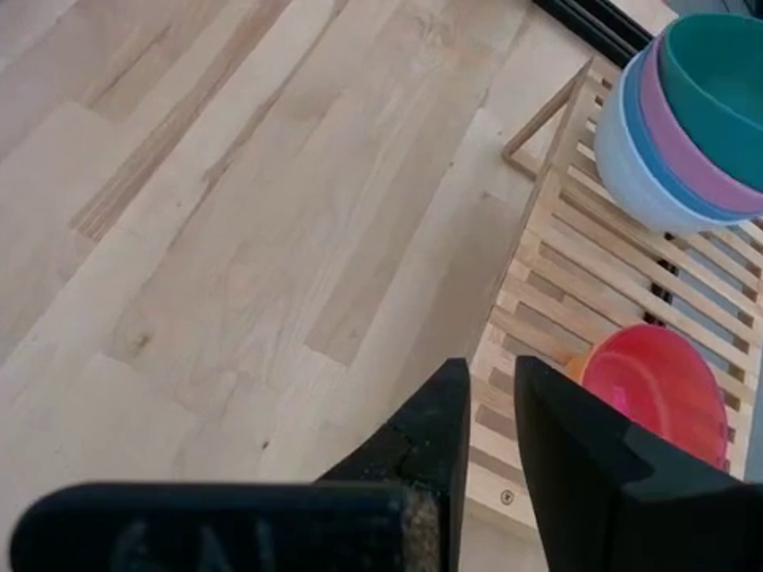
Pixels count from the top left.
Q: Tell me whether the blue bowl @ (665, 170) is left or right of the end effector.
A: To center on the blue bowl @ (665, 170), the arm must translate right.
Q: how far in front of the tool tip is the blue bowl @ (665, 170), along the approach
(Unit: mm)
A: Ignoring sideways offset, the blue bowl @ (665, 170) is ahead of the fingertips along the gripper's pointing direction by 251 millimetres.
